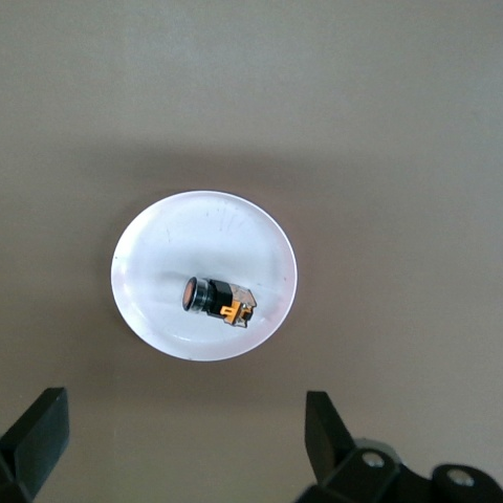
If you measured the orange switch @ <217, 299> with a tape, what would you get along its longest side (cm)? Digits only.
7.1
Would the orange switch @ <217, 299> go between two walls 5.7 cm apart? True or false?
True.
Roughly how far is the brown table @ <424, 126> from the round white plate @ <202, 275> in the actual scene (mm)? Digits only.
256
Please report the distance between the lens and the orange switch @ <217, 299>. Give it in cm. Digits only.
39.2
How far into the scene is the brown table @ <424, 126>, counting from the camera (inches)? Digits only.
14.8
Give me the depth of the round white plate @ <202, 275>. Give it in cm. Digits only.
42.2
